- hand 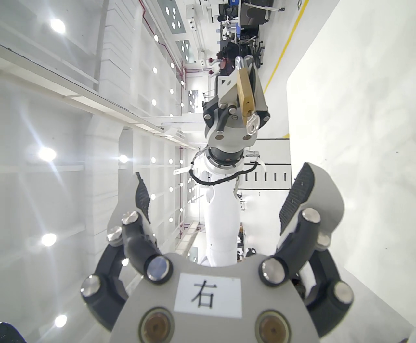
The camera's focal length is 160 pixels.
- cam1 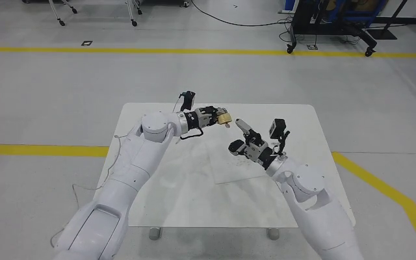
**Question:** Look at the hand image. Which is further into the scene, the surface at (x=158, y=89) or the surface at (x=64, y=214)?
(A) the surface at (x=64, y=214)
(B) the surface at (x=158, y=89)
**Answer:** B

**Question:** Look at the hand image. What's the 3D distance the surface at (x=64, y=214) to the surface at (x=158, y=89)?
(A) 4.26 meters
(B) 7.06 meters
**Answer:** A

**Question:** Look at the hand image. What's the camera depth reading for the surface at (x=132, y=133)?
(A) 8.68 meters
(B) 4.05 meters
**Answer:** B

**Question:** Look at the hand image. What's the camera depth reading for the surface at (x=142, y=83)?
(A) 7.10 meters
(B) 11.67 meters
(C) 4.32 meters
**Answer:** C

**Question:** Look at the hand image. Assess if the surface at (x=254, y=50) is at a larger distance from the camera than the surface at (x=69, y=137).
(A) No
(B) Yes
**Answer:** B

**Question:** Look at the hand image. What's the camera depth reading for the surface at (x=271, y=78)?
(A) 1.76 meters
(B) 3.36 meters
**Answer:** B

